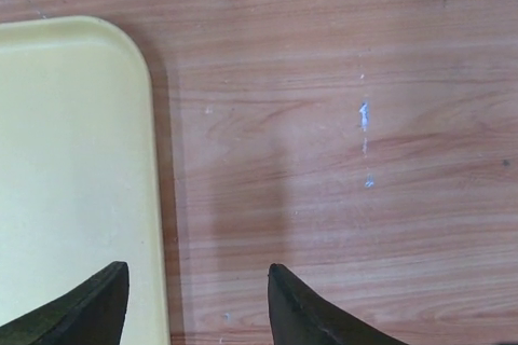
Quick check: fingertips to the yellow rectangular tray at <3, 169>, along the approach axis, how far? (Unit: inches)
Roughly 3.3 inches
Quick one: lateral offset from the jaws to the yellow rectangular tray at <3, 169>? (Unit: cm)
Left: 10.8 centimeters
